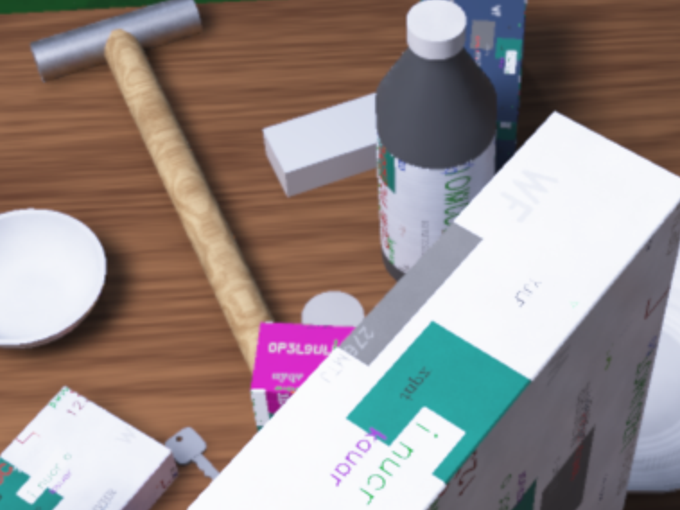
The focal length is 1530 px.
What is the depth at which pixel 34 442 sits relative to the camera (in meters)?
0.833

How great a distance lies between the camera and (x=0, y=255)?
0.933 m

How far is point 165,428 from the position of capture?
86.6 centimetres

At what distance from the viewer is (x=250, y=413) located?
0.869 metres

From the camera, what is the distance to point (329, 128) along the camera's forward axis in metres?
0.965

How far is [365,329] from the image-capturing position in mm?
514

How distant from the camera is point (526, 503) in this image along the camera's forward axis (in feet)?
1.890

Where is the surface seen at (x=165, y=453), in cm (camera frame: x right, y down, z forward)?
(-9.3, 10.6, 82.4)

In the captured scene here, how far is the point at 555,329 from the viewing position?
0.510 m

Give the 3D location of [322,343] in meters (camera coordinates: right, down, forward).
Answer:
(-0.008, 0.040, 0.686)

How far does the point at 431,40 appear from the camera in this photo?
30.34 inches
